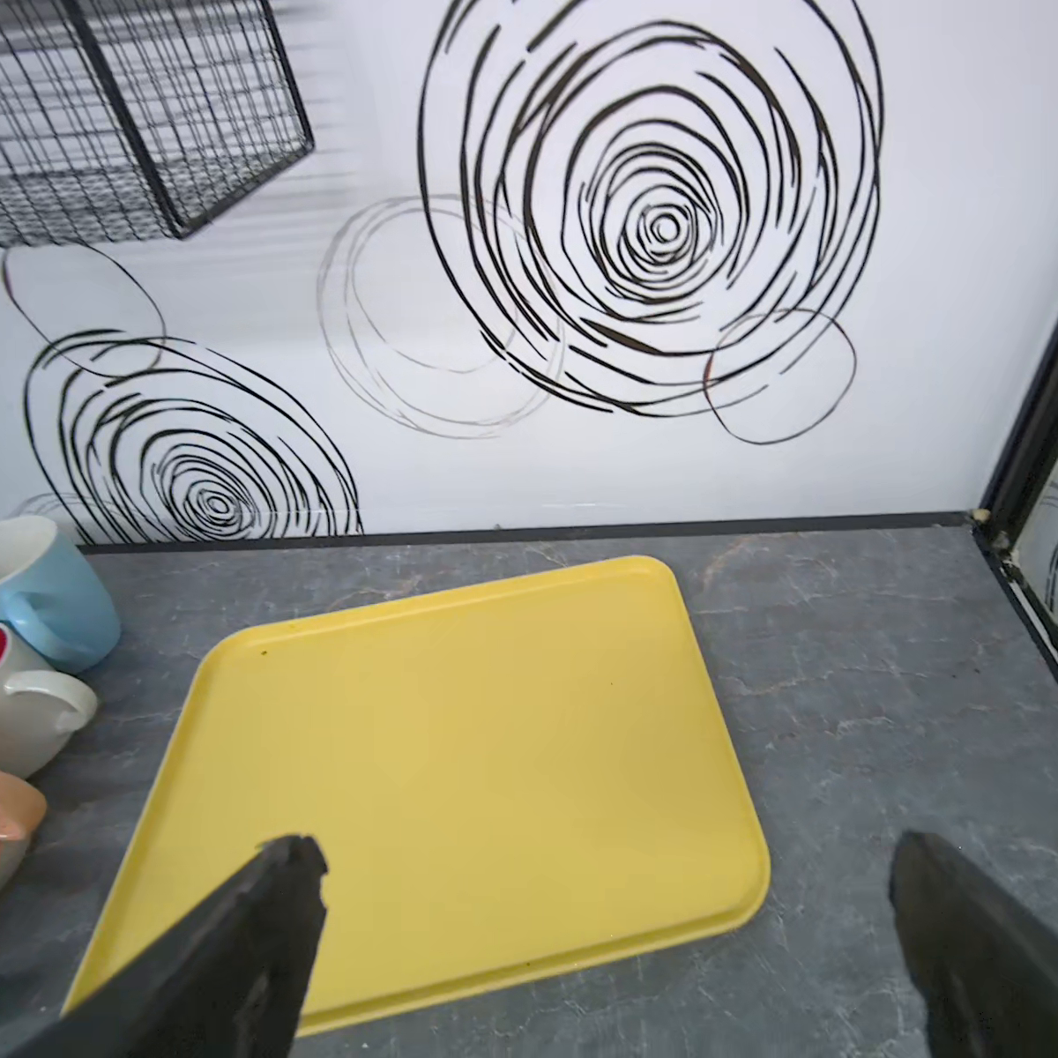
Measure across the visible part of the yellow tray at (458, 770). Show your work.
True size ≈ 38.3 cm
Opposite edges: (119, 870), (725, 725)
Size in the image = √((725 - 119)² + (870 - 725)²) = 623 px
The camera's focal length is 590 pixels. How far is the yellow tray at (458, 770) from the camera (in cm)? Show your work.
Distance from the camera = focal length · true size / size in the image = 590 · 38.3 / 623 = 36.3 cm
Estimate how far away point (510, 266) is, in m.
0.452
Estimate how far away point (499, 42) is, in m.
0.364
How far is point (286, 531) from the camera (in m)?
0.621
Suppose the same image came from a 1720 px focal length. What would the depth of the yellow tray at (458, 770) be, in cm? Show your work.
Distance from the camera = focal length · true size / size in the image = 1720 · 38.3 / 623 = 105.7 cm
